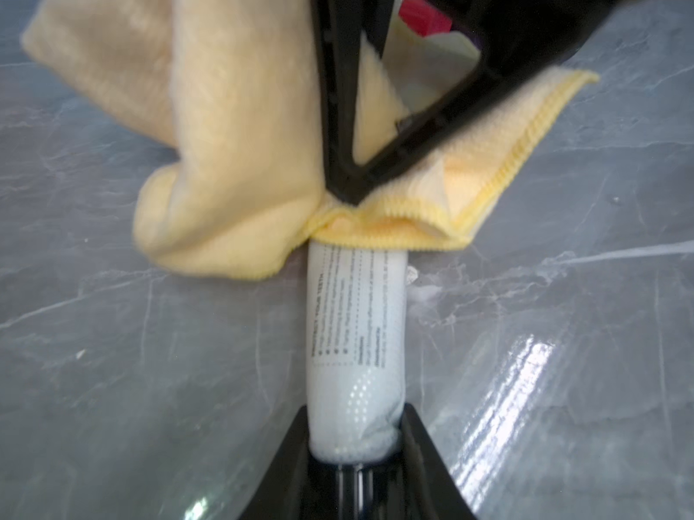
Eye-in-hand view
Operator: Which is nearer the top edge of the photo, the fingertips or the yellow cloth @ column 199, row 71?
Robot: the yellow cloth @ column 199, row 71
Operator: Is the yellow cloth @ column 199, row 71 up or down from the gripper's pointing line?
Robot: up
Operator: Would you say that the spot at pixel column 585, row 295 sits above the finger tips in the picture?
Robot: yes
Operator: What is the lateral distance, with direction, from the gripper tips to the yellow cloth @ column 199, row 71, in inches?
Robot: left: 1.4 inches
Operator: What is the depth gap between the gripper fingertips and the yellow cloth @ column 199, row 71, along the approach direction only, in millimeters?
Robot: 14 millimeters
